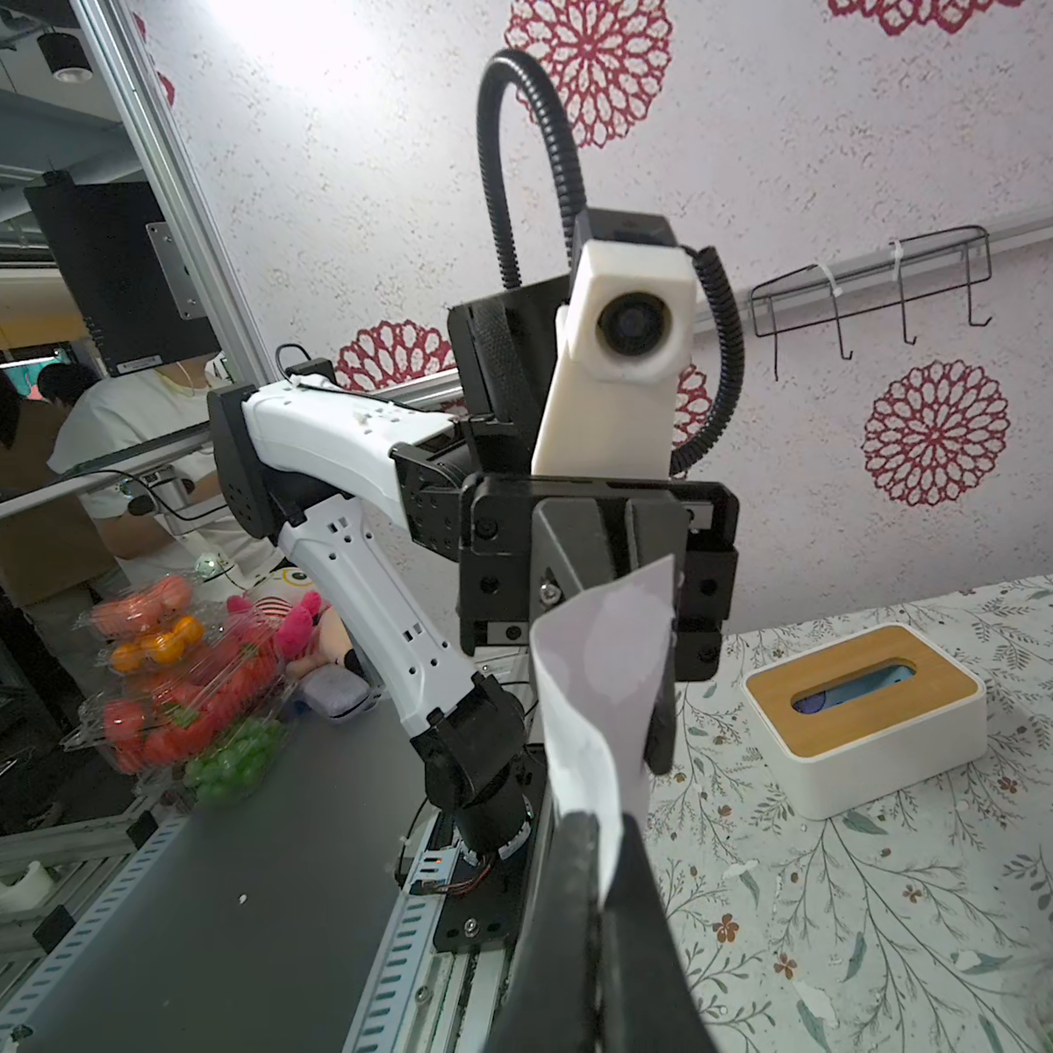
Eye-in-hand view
**Measure the wooden lid for me, longest side. Round it. Say it as you would aloud.**
Seventeen centimetres

**Tell me the distance from the viewpoint to the wooden lid. Round it. Say it as you would aloud.**
Forty-nine centimetres

